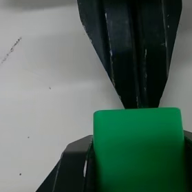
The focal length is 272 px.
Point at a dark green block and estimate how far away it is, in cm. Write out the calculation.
Position in the image: (139, 155)
Endpoints: (95, 157), (184, 152)
Span in pixels = √((184 − 95)² + (157 − 152)²) = 89 px
Real span ≈ 2.6 cm
Distance = focal length × real span ÷ span in pixels = 272 × 2.6 ÷ 89 = 7.9 cm
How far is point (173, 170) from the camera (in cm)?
7.8
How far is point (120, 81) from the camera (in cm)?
9.0
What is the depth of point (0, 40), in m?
0.125
